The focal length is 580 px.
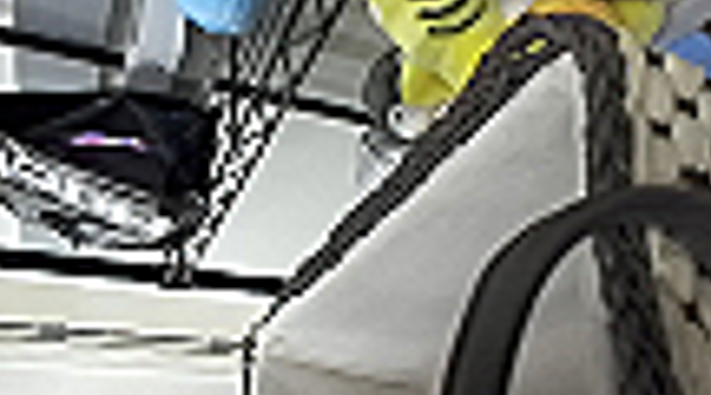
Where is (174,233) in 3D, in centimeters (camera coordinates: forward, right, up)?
(56.8, -17.8, -3.6)

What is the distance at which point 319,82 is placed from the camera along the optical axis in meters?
0.983

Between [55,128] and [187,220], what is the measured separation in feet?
0.472

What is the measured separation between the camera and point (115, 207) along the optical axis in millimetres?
549

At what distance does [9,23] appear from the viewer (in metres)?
0.835

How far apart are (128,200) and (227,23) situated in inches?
8.94

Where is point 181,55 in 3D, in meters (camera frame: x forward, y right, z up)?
(0.542, -0.164, 0.133)

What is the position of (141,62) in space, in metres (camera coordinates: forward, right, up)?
(0.548, -0.203, 0.128)

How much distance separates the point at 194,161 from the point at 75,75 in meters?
0.443

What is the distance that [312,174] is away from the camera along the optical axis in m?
1.212

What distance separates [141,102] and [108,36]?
31.4cm

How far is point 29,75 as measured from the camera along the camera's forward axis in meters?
0.884

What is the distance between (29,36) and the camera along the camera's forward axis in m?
0.774

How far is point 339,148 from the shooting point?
1.118 meters

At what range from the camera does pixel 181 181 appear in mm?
550

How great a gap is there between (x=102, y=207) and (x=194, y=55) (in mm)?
170

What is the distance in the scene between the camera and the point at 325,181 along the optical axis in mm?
1233

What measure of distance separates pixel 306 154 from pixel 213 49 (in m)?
0.574
